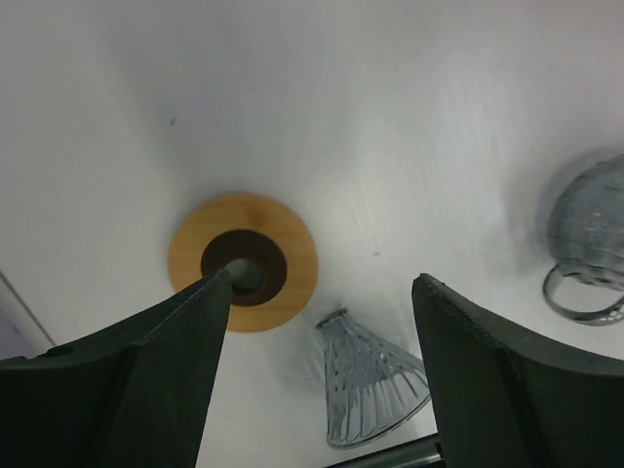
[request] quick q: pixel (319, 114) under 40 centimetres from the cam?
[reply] yes
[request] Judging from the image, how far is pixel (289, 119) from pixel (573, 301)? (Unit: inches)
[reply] about 11.8 inches
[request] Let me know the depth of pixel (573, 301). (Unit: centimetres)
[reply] about 34.4 centimetres
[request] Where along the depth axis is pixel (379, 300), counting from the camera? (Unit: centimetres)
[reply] about 33.4 centimetres
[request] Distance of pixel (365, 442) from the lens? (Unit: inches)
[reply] about 10.7 inches
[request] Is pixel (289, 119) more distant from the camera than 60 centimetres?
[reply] no
